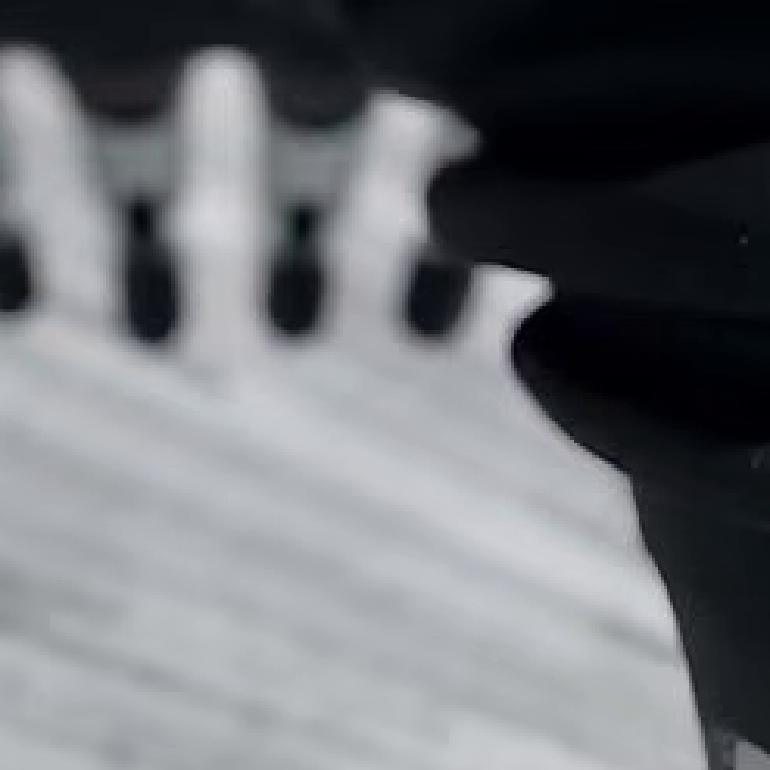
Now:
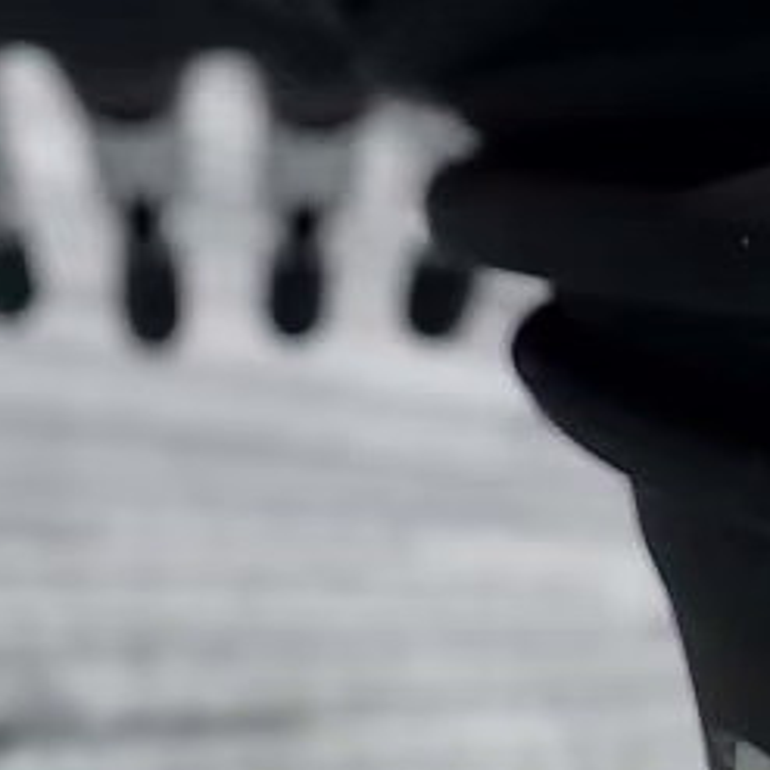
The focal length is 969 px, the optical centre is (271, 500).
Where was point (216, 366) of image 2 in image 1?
[307, 479]
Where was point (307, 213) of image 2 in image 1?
on the gripper
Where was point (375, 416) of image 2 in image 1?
[453, 575]
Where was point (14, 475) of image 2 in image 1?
[65, 533]
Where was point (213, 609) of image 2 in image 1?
[211, 728]
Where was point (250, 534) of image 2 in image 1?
[278, 662]
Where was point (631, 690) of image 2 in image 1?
out of view
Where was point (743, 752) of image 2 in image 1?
on the gripper
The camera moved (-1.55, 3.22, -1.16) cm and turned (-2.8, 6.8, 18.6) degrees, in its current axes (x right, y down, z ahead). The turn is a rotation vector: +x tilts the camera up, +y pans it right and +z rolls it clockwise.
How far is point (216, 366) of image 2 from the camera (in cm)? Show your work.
Match in image 1: (307, 479)
Lens distortion: small
Without the rotation = (307, 479) rotated by (2.8, -6.8, -18.6) degrees = (177, 440)
Parallax in y = 440 - 366 = 74 px
Pixels from centre = 440 - 500 = -60 px
Depth = (focal length × move down - pixels from centre × move ahead) / parallax = (969 × 3.22 - (-60) × (-1.16)) / 74 = (3120.18 - 69.6) / 74 = 3050.58 / 74 = 41.2 cm
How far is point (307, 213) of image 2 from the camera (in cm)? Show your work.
Match in image 1: it moves with the camera, so can't triangulate
Depth ≈ 21.8 cm
